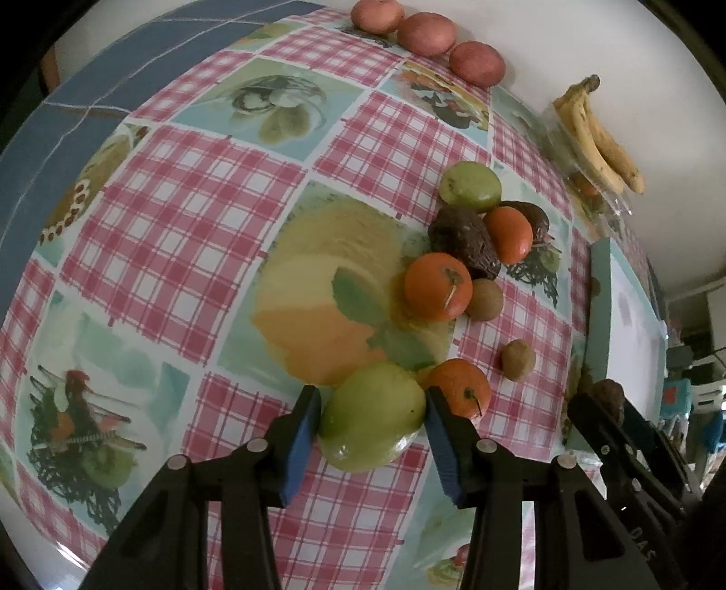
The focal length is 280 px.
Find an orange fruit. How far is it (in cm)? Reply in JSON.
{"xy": [437, 283], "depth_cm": 12.7}
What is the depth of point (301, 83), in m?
0.162
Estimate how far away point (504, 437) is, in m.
0.158
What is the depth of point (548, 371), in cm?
18.4
